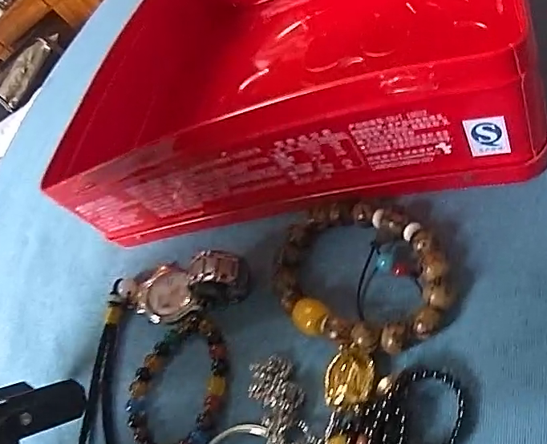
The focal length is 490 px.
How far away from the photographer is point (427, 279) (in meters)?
0.160

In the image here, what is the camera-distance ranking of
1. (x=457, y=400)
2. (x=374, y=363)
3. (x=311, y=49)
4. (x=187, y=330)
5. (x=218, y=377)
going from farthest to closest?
(x=311, y=49)
(x=187, y=330)
(x=218, y=377)
(x=374, y=363)
(x=457, y=400)

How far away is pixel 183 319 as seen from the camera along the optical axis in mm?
216

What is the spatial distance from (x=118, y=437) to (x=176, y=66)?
0.251 meters

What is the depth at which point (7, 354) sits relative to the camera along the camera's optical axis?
0.990 ft

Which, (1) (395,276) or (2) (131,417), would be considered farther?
(2) (131,417)

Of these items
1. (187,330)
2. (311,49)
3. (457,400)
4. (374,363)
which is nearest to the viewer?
(457,400)

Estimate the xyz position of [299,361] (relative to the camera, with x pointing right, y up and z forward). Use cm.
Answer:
(0.9, -5.1, 17.7)

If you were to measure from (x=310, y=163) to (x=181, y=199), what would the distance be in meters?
0.067

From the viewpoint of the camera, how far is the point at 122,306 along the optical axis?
246 millimetres

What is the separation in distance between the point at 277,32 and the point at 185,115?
8.4cm

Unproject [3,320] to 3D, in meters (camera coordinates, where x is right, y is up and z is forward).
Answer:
(-0.206, -0.059, 0.329)

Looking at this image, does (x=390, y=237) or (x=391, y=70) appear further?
(x=390, y=237)

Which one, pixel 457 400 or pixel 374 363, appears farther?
pixel 374 363

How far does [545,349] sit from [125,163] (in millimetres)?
177

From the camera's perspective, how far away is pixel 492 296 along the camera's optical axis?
0.498ft

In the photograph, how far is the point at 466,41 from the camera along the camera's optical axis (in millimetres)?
232

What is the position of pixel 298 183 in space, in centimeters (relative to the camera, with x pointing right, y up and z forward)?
(1.0, 1.6, 20.1)

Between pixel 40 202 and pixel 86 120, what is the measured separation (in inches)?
5.85

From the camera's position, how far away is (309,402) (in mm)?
165

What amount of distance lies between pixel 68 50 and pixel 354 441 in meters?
0.674

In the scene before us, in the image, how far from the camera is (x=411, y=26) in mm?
261

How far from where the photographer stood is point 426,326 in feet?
0.491
